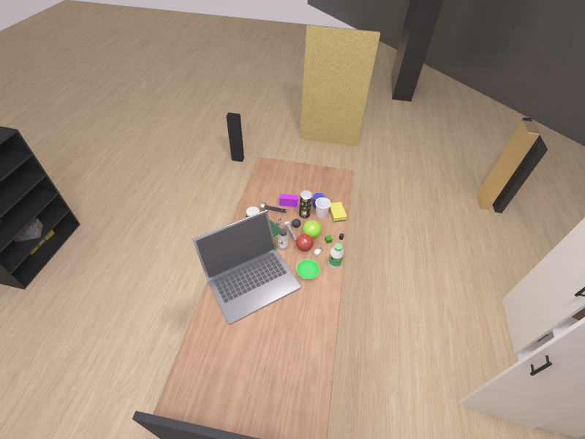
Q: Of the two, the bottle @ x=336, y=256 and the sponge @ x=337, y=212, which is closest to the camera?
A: the bottle
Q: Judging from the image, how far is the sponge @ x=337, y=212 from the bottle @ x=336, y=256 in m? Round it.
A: 0.3 metres
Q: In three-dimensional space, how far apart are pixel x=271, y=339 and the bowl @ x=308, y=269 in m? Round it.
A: 0.3 metres
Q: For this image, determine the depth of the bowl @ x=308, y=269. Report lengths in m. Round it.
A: 1.4 metres
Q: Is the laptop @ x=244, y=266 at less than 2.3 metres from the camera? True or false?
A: true
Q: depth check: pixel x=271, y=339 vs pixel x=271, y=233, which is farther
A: pixel x=271, y=233
